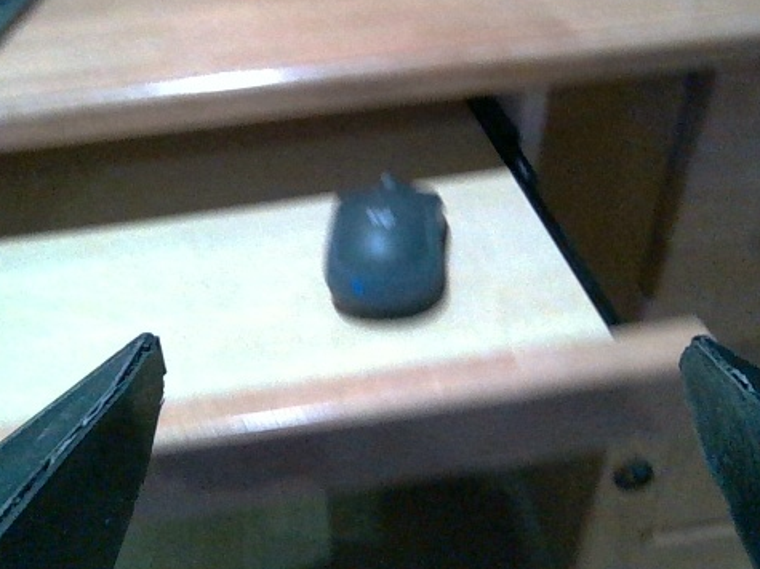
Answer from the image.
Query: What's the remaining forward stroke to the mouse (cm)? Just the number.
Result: 17.1
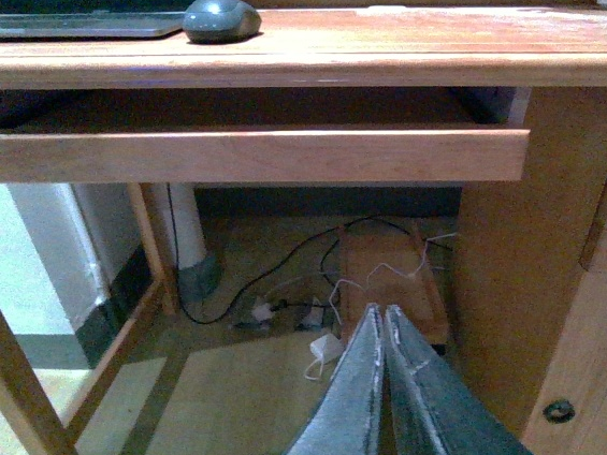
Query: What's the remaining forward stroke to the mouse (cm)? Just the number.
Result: 36.3
